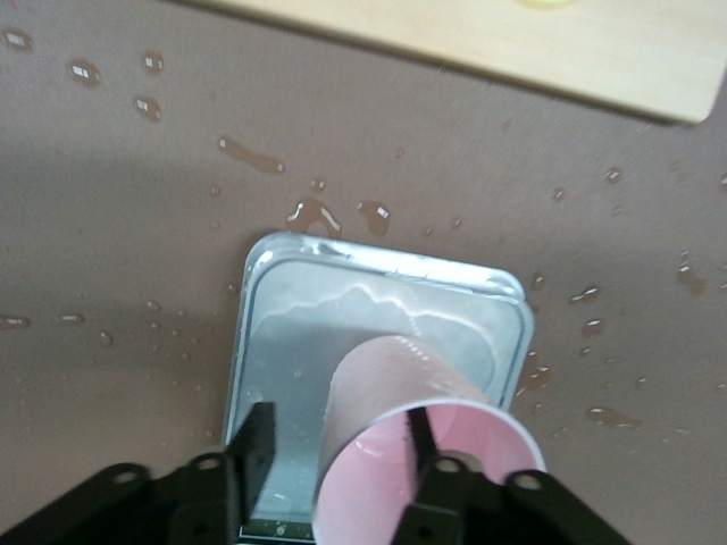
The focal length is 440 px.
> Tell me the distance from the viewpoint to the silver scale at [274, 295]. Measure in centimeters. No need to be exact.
The depth is 20 centimeters.
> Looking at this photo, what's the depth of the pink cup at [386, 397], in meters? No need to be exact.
It's about 0.14 meters away.
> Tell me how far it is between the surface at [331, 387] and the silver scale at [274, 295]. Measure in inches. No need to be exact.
I get 2 inches.
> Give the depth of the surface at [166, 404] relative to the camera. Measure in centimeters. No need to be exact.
Approximately 25 centimeters.
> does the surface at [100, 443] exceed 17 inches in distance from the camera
Nope.
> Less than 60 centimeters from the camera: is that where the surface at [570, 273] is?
Yep.
